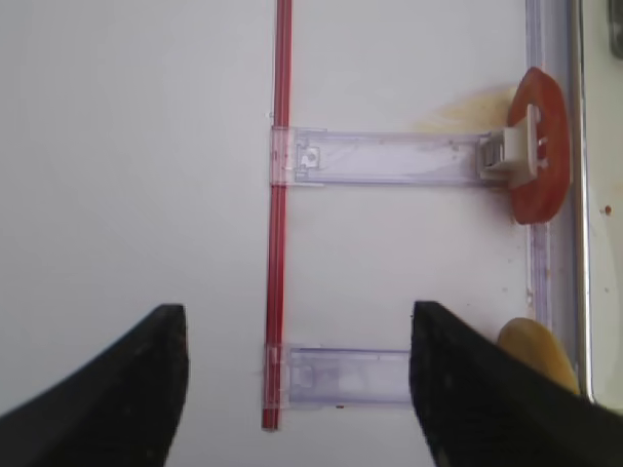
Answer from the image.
To carry something from the red strip @ (278, 204) over to the tomato slices @ (537, 150), which direction in the camera image does the arm travel, right or left?
A. left
B. right
Answer:
B
If the tomato slices @ (537, 150) were pushed a little toward the right edge of the frame, would it get farther from the centre?
A. no
B. yes
Answer:
B
